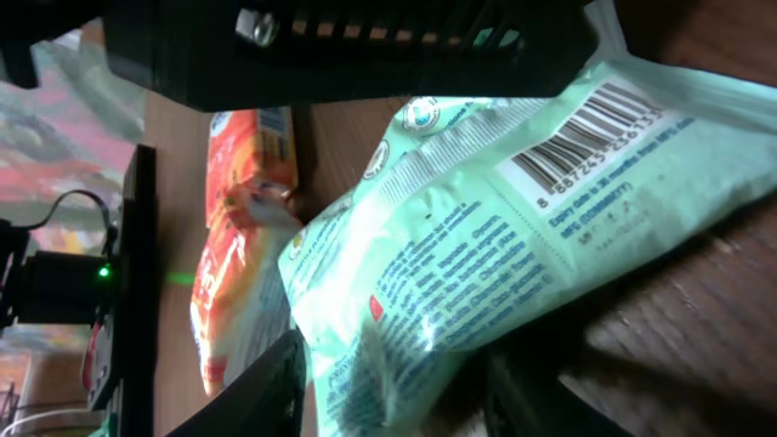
If y counts upward from the bottom of the image, does min(y of the packet at (522, 206), y of the barcode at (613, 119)) equal the y of the packet at (522, 206)? yes
From the camera's view, is it false that the barcode is to the right of the gripper? no
Would cropping away the right half of the photo leave the packet at (522, 206) in it? no
Trimming the image from the bottom edge upward, which of the barcode or the packet at (522, 206) stays visible longer? the barcode
